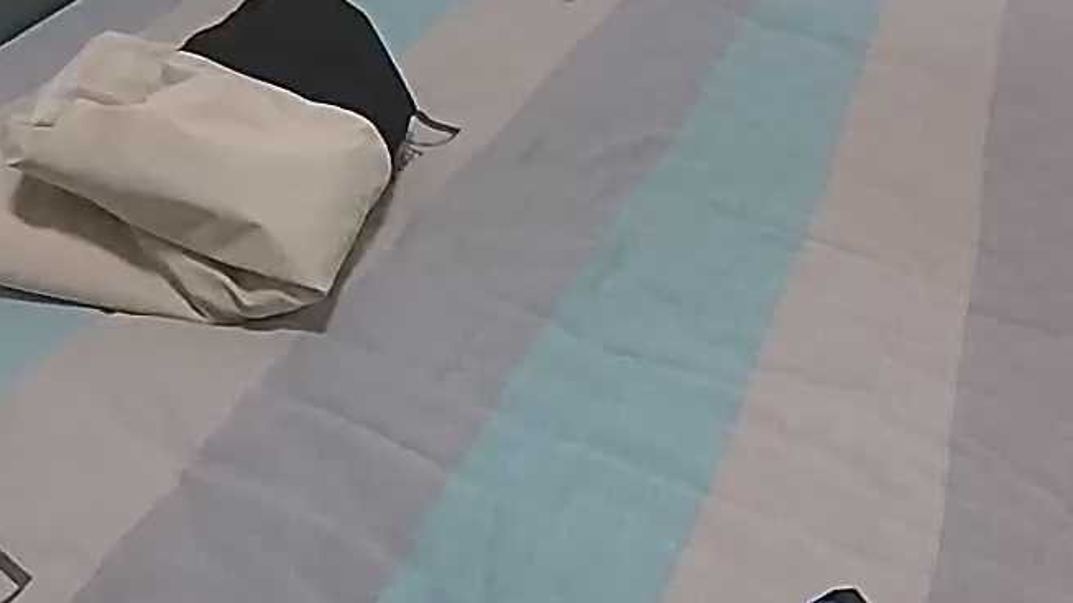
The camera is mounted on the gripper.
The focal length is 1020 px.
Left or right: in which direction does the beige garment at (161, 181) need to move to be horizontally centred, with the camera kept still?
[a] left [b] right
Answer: b
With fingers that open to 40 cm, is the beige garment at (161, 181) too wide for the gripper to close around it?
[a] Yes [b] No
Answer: b
